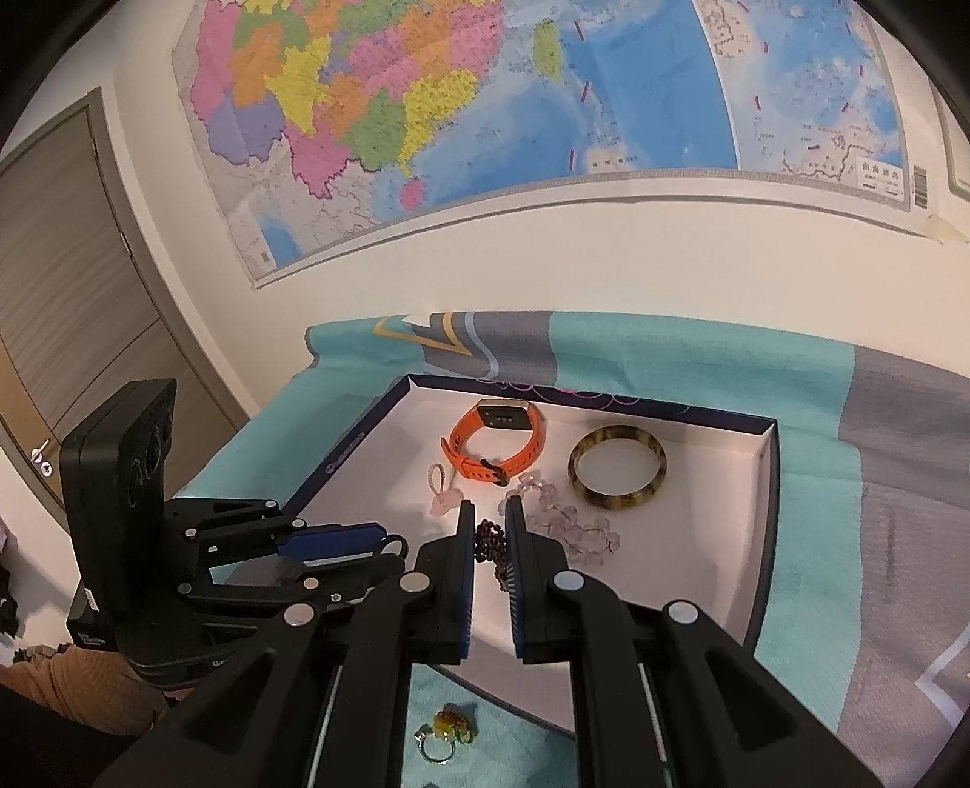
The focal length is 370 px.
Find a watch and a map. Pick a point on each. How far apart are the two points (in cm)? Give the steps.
Watch: at (496, 414), depth ≈ 27.0 cm
Map: at (338, 121), depth ≈ 26.6 cm
Offset across the image ≈ 34.0 cm
Depth offset = 27.0 − 26.6 = 0.4 cm
Distance = √(offset across the image² + depth offset²) = √(34.0² + 0.4²) = 34.0 cm
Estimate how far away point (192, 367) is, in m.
1.049
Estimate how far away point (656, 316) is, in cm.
25.8
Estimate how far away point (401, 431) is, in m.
0.314
